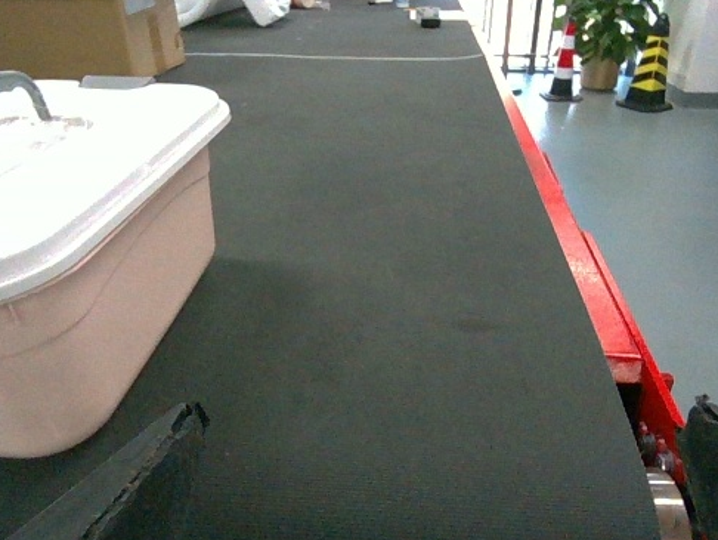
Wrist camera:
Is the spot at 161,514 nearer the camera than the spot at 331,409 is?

yep

